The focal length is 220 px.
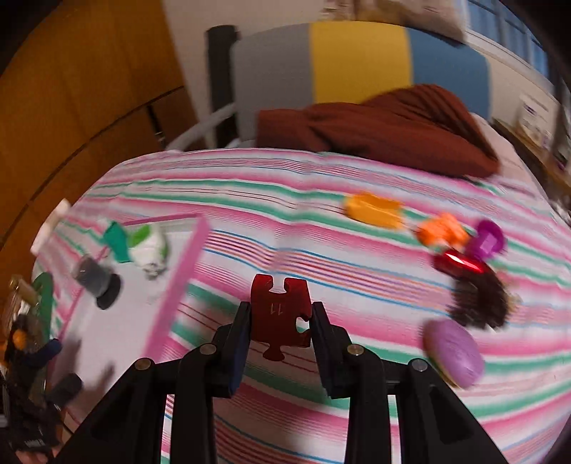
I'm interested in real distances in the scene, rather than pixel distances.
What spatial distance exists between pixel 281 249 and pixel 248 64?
36.11 inches

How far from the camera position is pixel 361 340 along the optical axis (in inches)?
6.38

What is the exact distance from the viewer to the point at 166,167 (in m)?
0.45

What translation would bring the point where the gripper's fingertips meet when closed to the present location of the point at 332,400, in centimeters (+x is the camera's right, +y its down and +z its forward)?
(3.8, 7.8, 0.5)

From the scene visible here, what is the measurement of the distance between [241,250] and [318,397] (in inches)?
6.70

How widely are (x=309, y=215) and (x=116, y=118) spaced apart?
110.1cm

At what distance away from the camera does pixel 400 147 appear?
0.29 m

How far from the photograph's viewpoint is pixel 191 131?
26.67 inches

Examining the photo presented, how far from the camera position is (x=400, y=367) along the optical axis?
6.9 cm

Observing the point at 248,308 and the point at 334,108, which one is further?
the point at 334,108

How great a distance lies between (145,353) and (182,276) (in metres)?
0.09

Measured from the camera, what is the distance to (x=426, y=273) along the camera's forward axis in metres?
0.19

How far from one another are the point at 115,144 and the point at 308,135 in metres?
0.97

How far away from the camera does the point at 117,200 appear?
0.41 meters

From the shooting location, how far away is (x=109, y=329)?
19.8 cm

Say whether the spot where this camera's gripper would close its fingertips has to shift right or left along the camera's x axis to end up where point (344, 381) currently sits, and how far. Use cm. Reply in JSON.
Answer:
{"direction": "right", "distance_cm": 2.2}

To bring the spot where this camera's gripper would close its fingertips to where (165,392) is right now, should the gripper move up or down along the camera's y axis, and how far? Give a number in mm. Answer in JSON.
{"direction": "down", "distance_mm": 19}

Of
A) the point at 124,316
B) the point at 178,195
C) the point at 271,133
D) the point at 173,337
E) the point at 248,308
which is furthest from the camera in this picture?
the point at 271,133

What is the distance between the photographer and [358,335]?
0.542 feet

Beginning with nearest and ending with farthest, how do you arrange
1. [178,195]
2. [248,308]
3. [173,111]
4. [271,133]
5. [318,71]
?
[248,308], [178,195], [271,133], [318,71], [173,111]

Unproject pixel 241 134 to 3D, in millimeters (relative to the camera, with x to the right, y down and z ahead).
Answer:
(-188, -551, 942)

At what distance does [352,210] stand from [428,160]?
0.622 feet

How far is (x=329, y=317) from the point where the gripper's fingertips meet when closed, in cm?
6.9

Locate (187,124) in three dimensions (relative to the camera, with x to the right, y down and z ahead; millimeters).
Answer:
(-598, -806, 1158)

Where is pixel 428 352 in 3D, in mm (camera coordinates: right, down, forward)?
(127, 89, 142)

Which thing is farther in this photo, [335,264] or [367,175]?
[367,175]

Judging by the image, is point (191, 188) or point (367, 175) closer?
point (367, 175)
